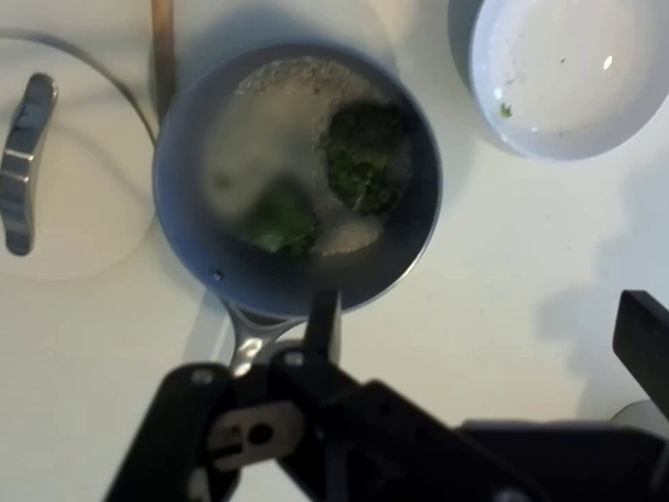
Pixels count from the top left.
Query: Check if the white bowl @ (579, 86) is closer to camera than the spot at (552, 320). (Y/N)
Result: Y.
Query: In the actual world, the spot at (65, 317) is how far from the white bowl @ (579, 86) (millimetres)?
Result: approx 533 millimetres
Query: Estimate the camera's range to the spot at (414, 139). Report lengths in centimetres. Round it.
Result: The spot at (414, 139) sits about 41 centimetres away.
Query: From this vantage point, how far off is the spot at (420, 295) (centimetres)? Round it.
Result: The spot at (420, 295) sits about 52 centimetres away.
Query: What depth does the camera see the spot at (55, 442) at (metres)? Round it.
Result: It's roughly 0.58 metres from the lens.
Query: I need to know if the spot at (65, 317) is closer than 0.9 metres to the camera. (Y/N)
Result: Y.
